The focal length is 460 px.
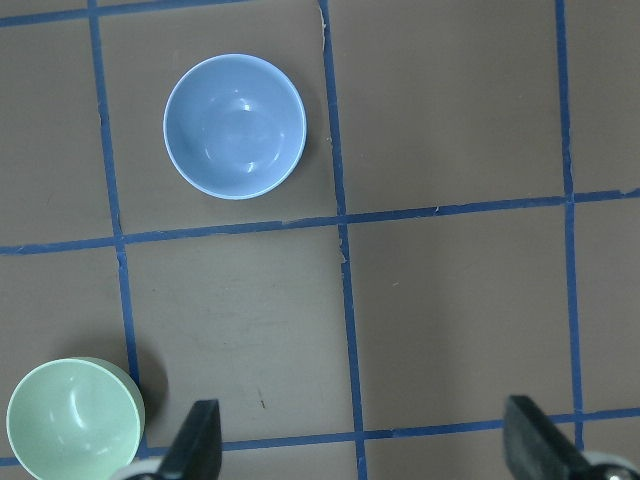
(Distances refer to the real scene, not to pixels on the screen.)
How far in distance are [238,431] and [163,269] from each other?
0.198m

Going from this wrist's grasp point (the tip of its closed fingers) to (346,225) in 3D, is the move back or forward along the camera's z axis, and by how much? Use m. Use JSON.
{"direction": "forward", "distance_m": 0.337}

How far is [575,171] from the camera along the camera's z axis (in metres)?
0.490

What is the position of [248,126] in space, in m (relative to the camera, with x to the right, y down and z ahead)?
(-0.077, -0.120, 0.481)

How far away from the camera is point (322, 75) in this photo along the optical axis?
487 mm

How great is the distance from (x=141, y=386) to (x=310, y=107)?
35.7cm

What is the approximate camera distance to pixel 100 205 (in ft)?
1.644

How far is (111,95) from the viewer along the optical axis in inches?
19.40

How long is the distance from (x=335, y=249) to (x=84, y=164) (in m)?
0.285

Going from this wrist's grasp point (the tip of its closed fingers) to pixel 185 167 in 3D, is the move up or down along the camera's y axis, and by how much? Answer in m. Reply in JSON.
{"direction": "up", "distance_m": 0.130}

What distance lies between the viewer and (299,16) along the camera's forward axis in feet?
1.587

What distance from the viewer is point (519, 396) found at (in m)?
0.141

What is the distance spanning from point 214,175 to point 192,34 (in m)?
0.154

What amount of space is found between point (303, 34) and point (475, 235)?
279 mm

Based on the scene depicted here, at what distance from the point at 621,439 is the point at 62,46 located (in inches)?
29.13

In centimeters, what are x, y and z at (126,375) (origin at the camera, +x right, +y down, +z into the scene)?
(-20.6, 14.0, 48.6)

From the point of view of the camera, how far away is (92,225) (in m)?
0.503

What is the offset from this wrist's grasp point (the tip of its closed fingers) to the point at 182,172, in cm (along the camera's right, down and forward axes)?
(-14.6, -12.4, 28.2)

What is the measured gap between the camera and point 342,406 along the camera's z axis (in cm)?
51.1

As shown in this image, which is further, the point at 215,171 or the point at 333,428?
the point at 333,428

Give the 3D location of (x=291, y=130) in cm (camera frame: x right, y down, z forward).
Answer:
(-3.1, -11.1, 46.1)

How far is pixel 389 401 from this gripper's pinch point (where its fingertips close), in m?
0.374

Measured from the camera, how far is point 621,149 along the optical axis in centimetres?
48.7
